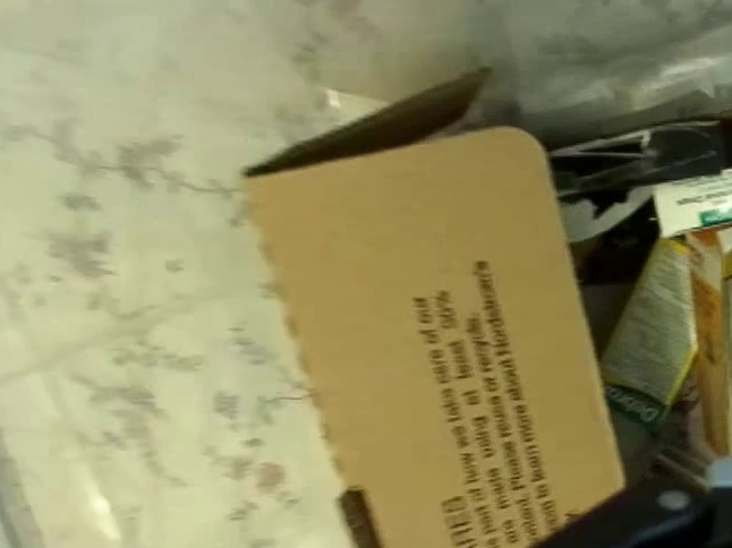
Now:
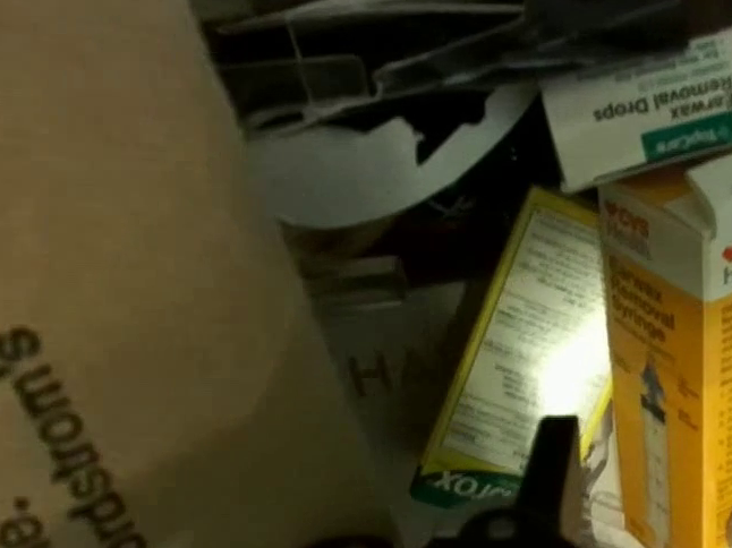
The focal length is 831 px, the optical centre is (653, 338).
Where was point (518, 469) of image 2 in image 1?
[642, 387]
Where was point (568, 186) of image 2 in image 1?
[663, 235]
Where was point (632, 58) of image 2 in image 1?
[693, 177]
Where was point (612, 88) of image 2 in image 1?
[686, 190]
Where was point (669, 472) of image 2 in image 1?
[716, 396]
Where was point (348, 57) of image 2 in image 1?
[570, 173]
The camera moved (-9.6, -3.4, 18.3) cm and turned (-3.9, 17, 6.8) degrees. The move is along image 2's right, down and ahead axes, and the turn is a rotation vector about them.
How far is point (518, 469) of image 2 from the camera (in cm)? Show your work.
Same point in image 1: (642, 387)
Lens distortion: small
Corrected for the turn = (642, 387) rotated by (3.9, -17, -6.8) degrees = (391, 347)
Parallax in x = 391 - 518 = -127 px
Pixels from centre = 391 - 653 = -262 px
Depth = (focal length * move right - pixels from centre * move ahead) / parallax = (831 * (-9.6) - (-262) * 18.3) / (-127) = (-7977.6 - (-4794.6)) / (-127) = -3183 / (-127) = 25.1 cm
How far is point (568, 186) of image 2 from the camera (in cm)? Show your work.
Same point in image 1: (663, 235)
Lens distortion: small
Corrected for the turn = (663, 235) rotated by (3.9, -17, -6.8) degrees = (392, 186)
Parallax in x = 392 - 568 = -176 px
Pixels from centre = 392 - 653 = -261 px
Depth = (focal length * move right - pixels from centre * move ahead) / parallax = (831 * (-9.6) - (-261) * 18.3) / (-176) = (-7977.6 - (-4776.3)) / (-176) = -3201.3 / (-176) = 18.2 cm
